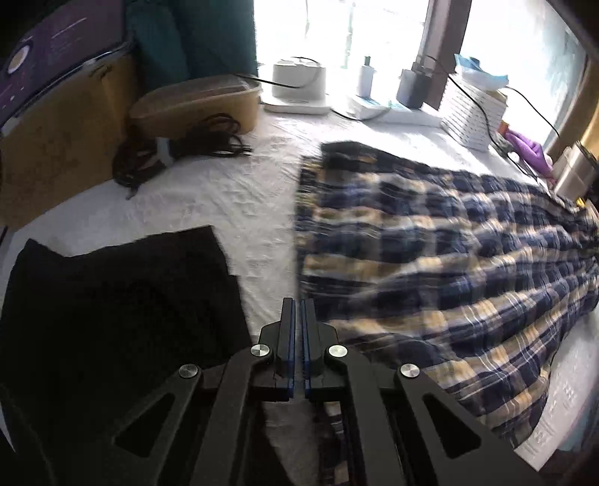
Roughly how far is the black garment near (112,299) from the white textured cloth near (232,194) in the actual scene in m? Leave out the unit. 0.127
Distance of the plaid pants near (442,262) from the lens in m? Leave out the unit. 0.141
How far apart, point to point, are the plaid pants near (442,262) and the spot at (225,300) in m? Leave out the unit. 0.147
